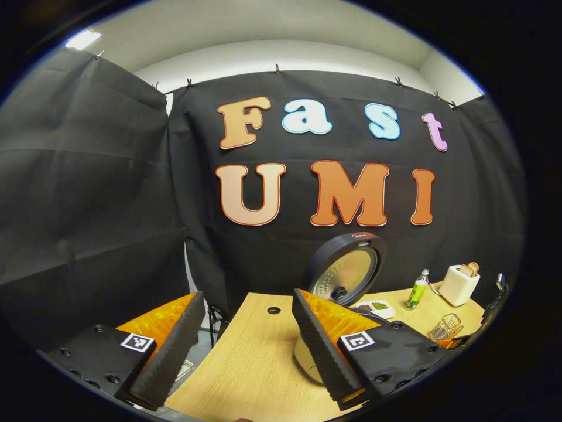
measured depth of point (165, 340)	62 mm
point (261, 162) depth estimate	819 mm
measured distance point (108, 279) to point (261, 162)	824 mm
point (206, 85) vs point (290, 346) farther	point (206, 85)
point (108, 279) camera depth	376 mm
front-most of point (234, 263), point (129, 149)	point (129, 149)
